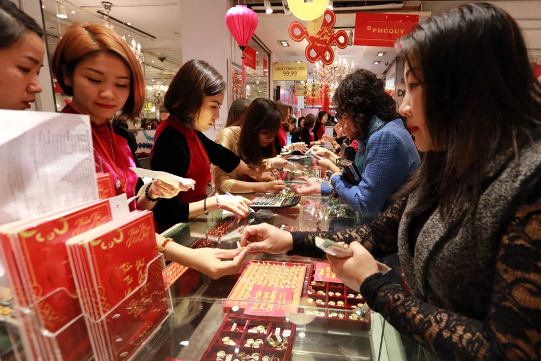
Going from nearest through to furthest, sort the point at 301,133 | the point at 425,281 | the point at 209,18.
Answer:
the point at 425,281
the point at 209,18
the point at 301,133

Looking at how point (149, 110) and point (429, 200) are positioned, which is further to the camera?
point (149, 110)

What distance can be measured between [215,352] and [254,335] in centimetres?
14

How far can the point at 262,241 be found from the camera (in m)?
1.34

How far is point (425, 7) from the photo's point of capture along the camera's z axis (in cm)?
597

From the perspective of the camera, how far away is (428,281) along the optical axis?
89 centimetres

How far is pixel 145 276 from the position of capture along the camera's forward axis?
79 centimetres

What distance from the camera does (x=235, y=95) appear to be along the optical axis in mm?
6661

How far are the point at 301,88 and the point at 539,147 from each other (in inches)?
607

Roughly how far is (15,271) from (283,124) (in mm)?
6711

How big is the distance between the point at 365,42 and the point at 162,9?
4241mm

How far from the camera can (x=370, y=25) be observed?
5.04 meters

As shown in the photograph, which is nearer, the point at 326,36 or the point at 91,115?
the point at 91,115

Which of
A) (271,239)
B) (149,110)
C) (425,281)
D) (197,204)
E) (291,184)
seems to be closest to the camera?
(425,281)

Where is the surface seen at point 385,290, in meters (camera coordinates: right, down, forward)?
(0.31, 0.29, 0.84)

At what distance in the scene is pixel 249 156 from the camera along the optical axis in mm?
3079

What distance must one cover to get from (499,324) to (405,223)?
0.41 m

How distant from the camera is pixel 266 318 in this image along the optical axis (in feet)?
3.53

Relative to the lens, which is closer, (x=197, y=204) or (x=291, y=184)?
(x=197, y=204)

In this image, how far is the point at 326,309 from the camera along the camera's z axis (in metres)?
1.07

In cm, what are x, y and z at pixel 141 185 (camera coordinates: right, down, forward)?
(-67, 3, 160)

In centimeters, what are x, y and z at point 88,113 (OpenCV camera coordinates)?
(-74, -27, 125)

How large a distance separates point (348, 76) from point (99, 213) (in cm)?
181
